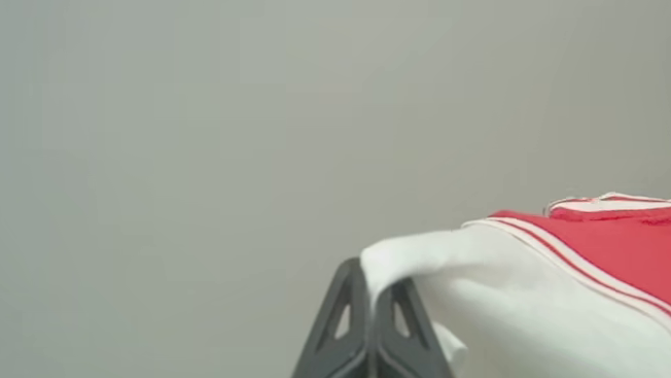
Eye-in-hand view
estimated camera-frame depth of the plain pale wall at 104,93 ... 45 centimeters
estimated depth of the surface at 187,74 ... 47 centimeters
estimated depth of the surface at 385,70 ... 52 centimeters
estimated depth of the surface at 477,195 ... 58 centimeters
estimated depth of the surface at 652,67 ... 61 centimeters
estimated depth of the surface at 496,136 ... 57 centimeters
